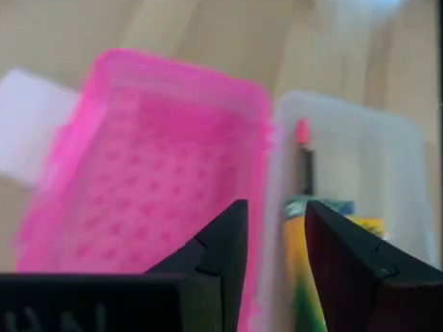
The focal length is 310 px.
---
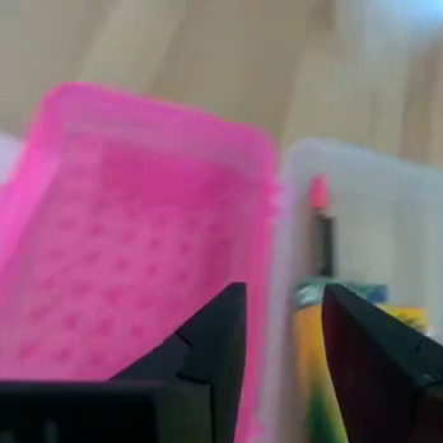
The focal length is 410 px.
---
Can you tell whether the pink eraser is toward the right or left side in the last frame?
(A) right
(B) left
A
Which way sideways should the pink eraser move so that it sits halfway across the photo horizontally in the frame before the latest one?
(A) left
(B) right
A
